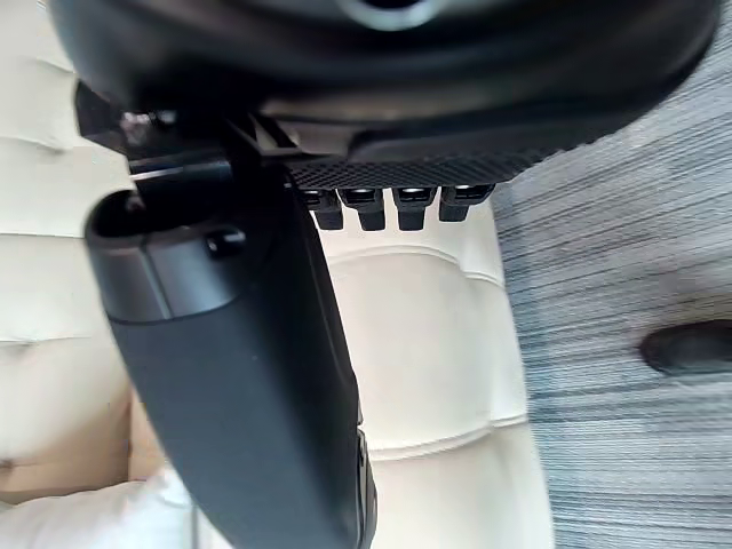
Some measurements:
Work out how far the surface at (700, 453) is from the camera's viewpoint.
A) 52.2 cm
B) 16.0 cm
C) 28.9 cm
A
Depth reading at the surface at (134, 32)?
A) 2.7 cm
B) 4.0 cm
B
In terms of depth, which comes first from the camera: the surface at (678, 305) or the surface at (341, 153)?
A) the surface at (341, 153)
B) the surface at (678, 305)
A
